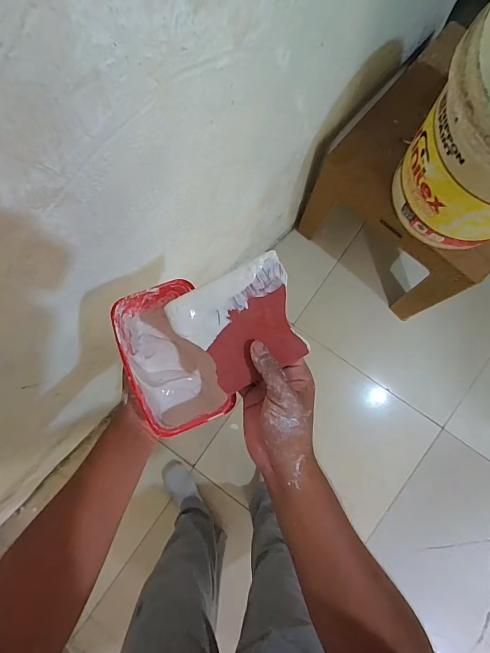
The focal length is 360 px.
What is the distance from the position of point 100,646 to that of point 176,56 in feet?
5.200

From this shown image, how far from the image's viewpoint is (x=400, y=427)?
1.260 m

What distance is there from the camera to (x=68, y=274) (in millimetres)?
481

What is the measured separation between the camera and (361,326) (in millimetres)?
1301

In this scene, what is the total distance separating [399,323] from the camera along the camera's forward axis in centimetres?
125.2

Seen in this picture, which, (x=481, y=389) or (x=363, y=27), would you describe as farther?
(x=481, y=389)

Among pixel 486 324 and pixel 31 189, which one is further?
pixel 486 324

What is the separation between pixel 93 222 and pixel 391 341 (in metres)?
1.121

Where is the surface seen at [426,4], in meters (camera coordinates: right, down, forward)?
(0.366, -0.649, 0.719)

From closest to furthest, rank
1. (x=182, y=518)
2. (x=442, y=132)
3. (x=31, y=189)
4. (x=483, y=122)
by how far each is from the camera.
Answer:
(x=31, y=189), (x=483, y=122), (x=442, y=132), (x=182, y=518)

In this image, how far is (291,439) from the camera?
31.9 cm

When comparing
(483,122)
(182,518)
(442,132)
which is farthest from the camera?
(182,518)

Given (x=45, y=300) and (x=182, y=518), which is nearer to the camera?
(x=45, y=300)

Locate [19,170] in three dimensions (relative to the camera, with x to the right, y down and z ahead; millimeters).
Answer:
(-198, -137, 313)

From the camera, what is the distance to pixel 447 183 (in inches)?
23.50

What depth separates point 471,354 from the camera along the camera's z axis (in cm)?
134.7

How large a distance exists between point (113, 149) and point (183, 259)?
344mm

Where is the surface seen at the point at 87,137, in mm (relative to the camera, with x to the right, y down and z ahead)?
(-150, -180, 340)

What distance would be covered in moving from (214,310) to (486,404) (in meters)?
1.238

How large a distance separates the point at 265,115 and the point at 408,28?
1.474ft

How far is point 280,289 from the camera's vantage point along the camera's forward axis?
35.3 cm

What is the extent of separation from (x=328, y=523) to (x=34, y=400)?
1.976 ft

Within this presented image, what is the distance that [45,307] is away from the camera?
1.639 feet
